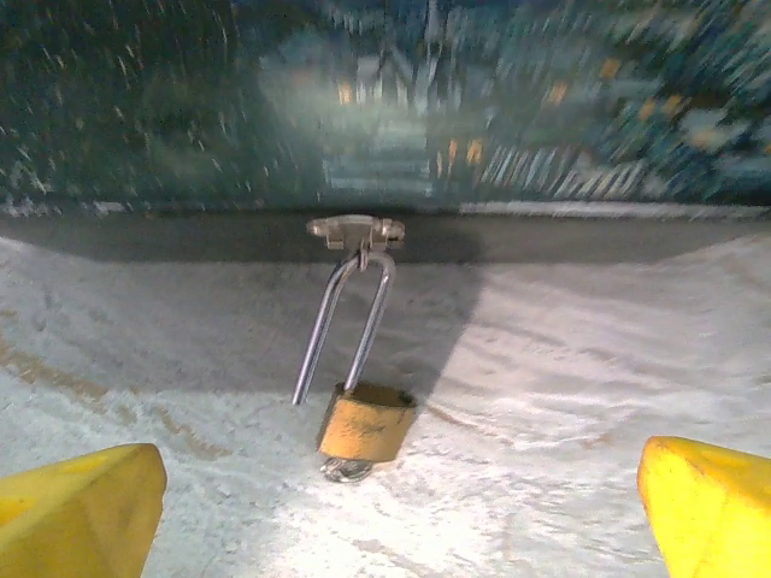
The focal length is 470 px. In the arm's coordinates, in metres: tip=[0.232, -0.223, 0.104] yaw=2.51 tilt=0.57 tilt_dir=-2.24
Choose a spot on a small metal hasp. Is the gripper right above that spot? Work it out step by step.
Small metal hasp: at (355, 229)
Spot straight below the gripper: (393, 417)
Error right in the picture ≈ -0.010 m
Error up in the picture ≈ 0.052 m
Picture right, in the arm's axes = (cos(yaw), sin(yaw)) = (cos(2.51), sin(2.51)) = (-0.807, 0.590)
Picture up, in the arm's axes = (-sin(yaw), cos(yaw)) = (-0.590, -0.807)
Move = error right * picture right + error up * picture up = -0.010 * (-0.807, 0.590) + 0.052 * (-0.590, -0.807) = (-0.023, -0.048) m
Target = tip + move = (0.232, -0.223) + (-0.023, -0.048) = (0.209, -0.271) m
Distance to move = sqrt((-0.023)^2 + (-0.048)^2) = 0.053 m
Lined up (within 0.02 m)? 0.053 >= 0.02, so no
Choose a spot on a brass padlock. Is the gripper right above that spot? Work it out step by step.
Brass padlock: at (366, 424)
Spot straight below the gripper: (393, 417)
Error right in the picture ≈ -0.008 m
Error up in the picture ≈ -0.002 m
Picture right, in the arm's axes = (cos(yaw), sin(yaw)) = (cos(2.51), sin(2.51)) = (-0.807, 0.590)
Picture up, in the arm's axes = (-sin(yaw), cos(yaw)) = (-0.590, -0.807)
Move = error right * picture right + error up * picture up = -0.008 * (-0.807, 0.590) + (-0.002) * (-0.590, -0.807) = (0.008, -0.003) m
Target = tip + move = (0.232, -0.223) + (0.008, -0.003) = (0.240, -0.226) m
Distance to move = sqrt(0.008^2 + (-0.003)^2) = 0.009 m
Lined up (within 0.02 m)? 0.009 < 0.02, so yes
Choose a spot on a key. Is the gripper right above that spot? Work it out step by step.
Key: at (346, 469)
Spot straight below the gripper: (393, 417)
Error right in the picture ≈ -0.017 m
Error up in the picture ≈ -0.022 m
Picture right, in the arm's axes = (cos(yaw), sin(yaw)) = (cos(2.51), sin(2.51)) = (-0.807, 0.590)
Picture up, in the arm's axes = (-sin(yaw), cos(yaw)) = (-0.590, -0.807)
Move = error right * picture right + error up * picture up = -0.017 * (-0.807, 0.590) + (-0.022) * (-0.590, -0.807) = (0.027, 0.008) m
Target = tip + move = (0.232, -0.223) + (0.027, 0.008) = (0.259, -0.215) m
Distance to move = sqrt(0.027^2 + 0.008^2) = 0.028 m
Lined up (within 0.02 m)? 0.028 >= 0.02, so no
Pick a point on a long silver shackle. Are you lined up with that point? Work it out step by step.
Long silver shackle: at (370, 323)
Spot straight below the gripper: (393, 417)
Error right in the picture ≈ -0.008 m
Error up in the picture ≈ 0.033 m
Picture right, in the arm's axes = (cos(yaw), sin(yaw)) = (cos(2.51), sin(2.51)) = (-0.807, 0.590)
Picture up, in the arm's axes = (-sin(yaw), cos(yaw)) = (-0.590, -0.807)
Move = error right * picture right + error up * picture up = -0.008 * (-0.807, 0.590) + 0.033 * (-0.590, -0.807) = (-0.013, -0.031) m
Target = tip + move = (0.232, -0.223) + (-0.013, -0.031) = (0.219, -0.254) m
Distance to move = sqrt((-0.013)^2 + (-0.031)^2) = 0.034 m
Lined up (within 0.02 m)? 0.034 >= 0.02, so no
